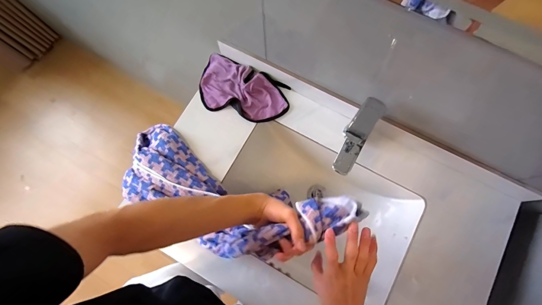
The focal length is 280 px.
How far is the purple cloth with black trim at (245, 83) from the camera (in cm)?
70.1
